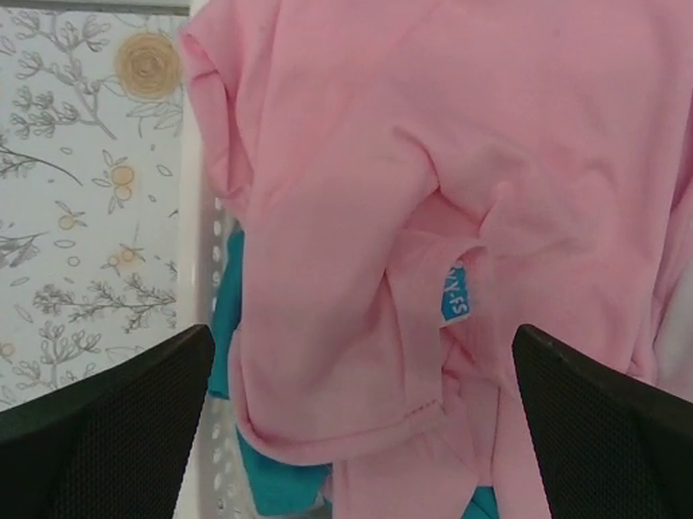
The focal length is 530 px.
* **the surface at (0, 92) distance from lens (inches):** 12.3
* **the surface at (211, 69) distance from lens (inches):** 8.5
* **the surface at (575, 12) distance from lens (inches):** 7.9
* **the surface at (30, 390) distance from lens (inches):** 12.2
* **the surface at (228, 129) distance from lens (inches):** 8.8
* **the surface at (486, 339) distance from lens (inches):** 7.8
